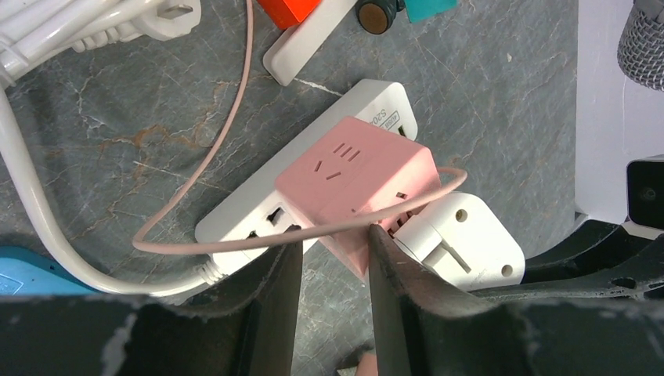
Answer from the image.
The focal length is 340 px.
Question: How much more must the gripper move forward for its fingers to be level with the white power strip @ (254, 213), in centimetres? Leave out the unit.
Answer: 2.7

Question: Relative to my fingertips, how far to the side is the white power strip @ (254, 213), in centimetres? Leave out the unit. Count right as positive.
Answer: -4.3

